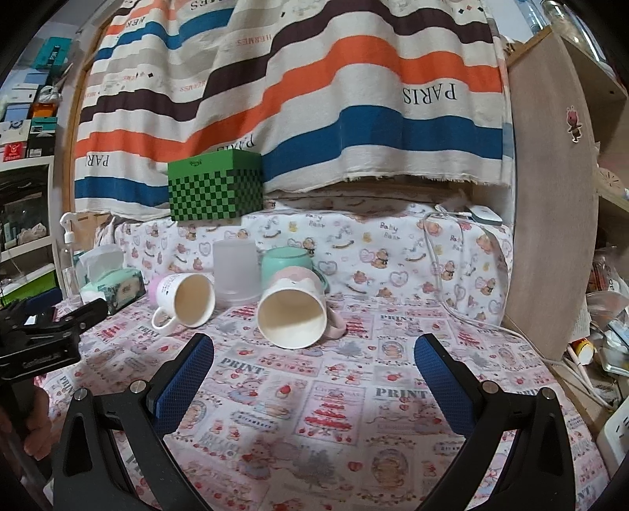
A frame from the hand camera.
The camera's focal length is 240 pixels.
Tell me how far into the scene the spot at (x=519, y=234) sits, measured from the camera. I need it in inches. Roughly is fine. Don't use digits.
Thirteen inches
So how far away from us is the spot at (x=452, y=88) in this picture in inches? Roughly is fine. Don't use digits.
Eleven inches
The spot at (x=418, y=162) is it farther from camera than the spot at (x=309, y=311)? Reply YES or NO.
YES
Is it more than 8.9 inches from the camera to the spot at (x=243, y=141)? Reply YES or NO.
YES
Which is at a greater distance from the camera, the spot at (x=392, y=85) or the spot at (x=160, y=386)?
The spot at (x=392, y=85)
